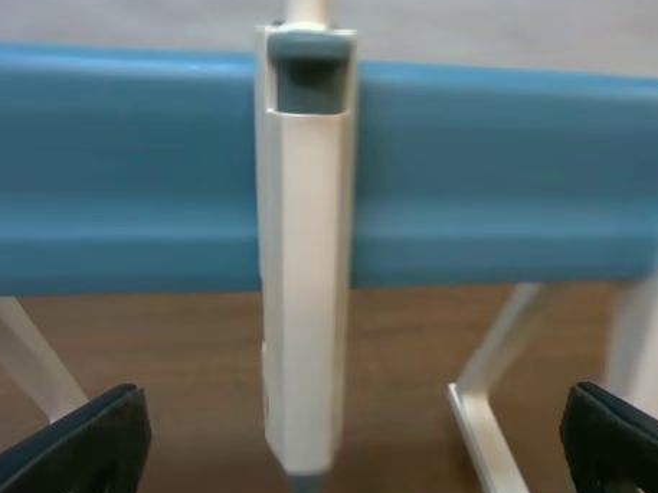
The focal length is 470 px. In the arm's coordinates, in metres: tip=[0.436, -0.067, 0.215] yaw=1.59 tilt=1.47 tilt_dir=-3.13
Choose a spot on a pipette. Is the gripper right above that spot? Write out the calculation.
Pipette: at (304, 255)
Going straight down, the gripper lands: below the picture
Gap right in the picture ≈ -0.015 m
Gap up in the picture ≈ 0.042 m
Picture right, in the arm's axes = (cos(yaw), sin(yaw)) = (cos(1.59), sin(1.59)) = (-0.019, 1.000)
Picture up, in the arm's axes = (-sin(yaw), cos(yaw)) = (-1.000, -0.019)
Move = gap right × picture right + gap up × picture up = -0.015 × (-0.019, 1.000) + 0.042 × (-1.000, -0.019) = (-0.042, -0.016) m
Goal = tip + move = (0.436, -0.067) + (-0.042, -0.016) = (0.394, -0.083) m
Distance to move = √((-0.042)² + (-0.016)²) = 0.045 m
Lined up (within 0.02 m)? 0.045 ≥ 0.02, so no
